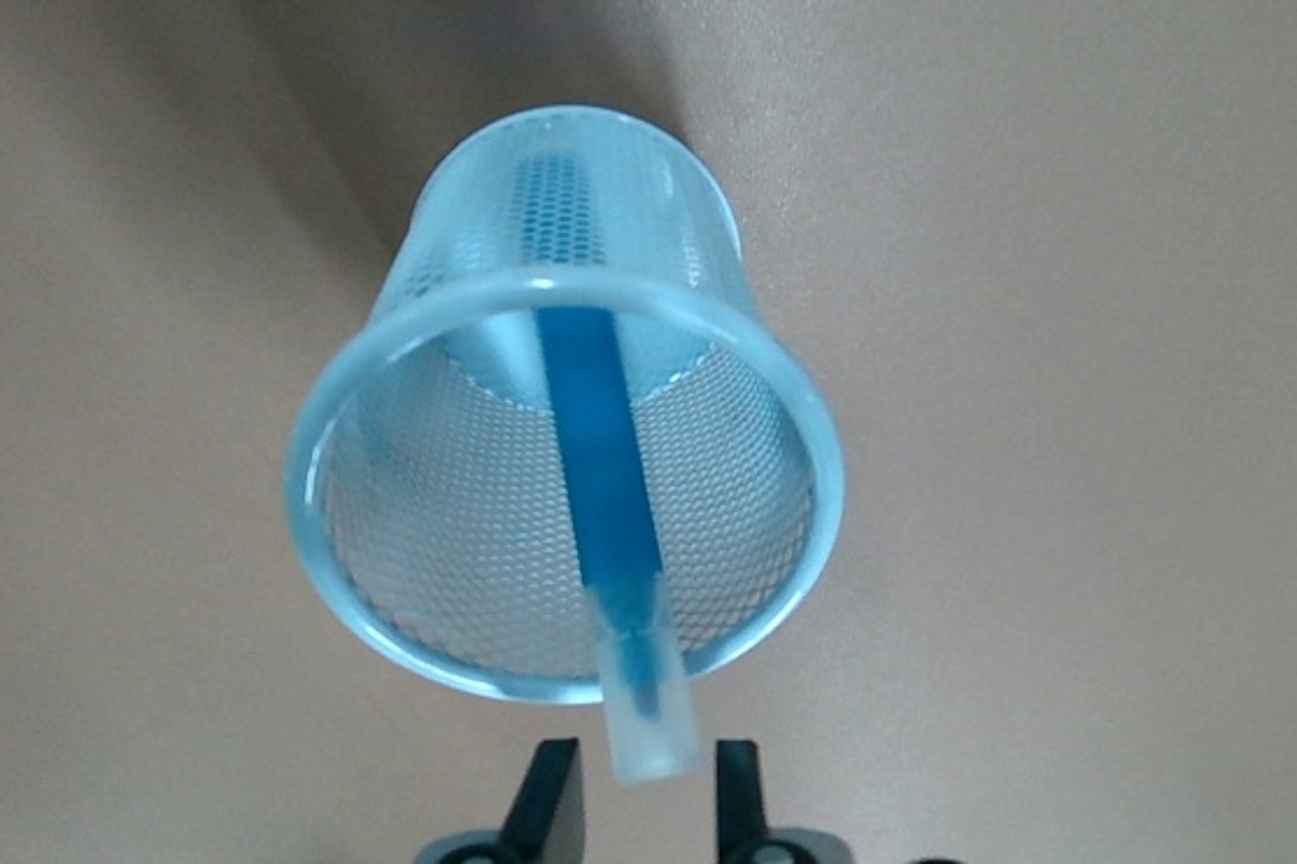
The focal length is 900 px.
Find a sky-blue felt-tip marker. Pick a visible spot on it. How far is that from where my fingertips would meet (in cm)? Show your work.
Where the fingertips would meet: pixel (647, 790), depth ≈ 16.4 cm
Sky-blue felt-tip marker: pixel (597, 511), depth ≈ 15.7 cm
Ahead = object depth - fingertip depth = 15.7 - 16.4 = -0.7 cm
Right of the fingertips ≈ -0.8 cm
Down from the fingertips ≈ -5.1 cm
Total distance = √(ahead² + right² + down²) = √((-0.7)² + (-0.8)² + (-5.1)²) = 5.2 cm
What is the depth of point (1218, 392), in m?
0.266
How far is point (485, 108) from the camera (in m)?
0.193
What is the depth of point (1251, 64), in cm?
20.8
